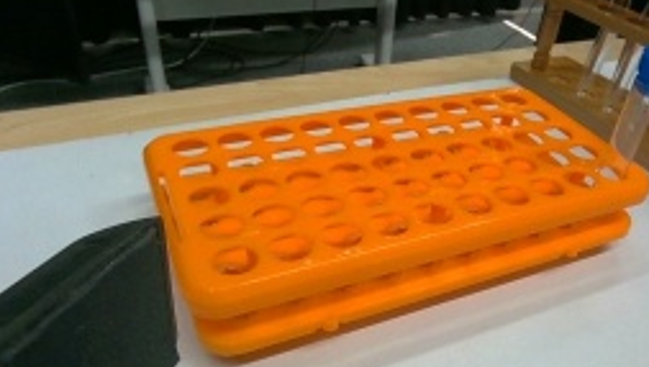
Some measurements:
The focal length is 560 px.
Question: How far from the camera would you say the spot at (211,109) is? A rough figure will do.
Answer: approximately 0.48 metres

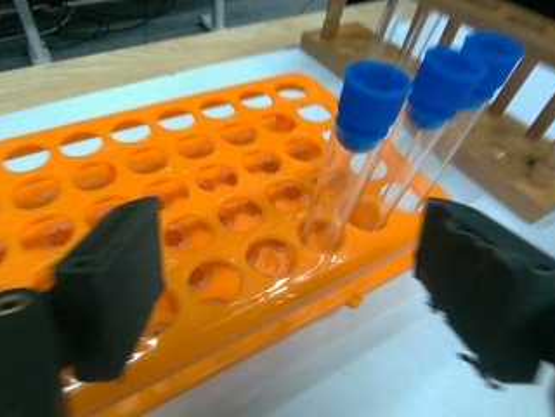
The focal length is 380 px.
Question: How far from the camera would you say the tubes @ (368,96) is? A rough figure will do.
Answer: approximately 0.09 metres

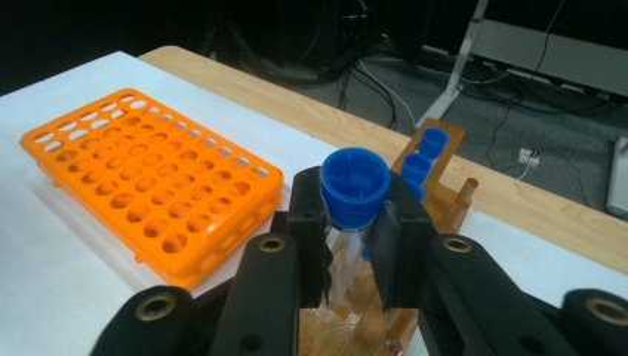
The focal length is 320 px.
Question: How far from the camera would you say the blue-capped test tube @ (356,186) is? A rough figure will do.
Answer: approximately 0.08 metres

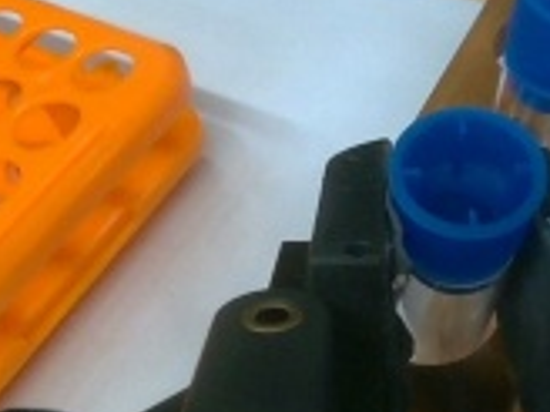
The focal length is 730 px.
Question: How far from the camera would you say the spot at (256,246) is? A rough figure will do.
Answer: approximately 0.23 metres

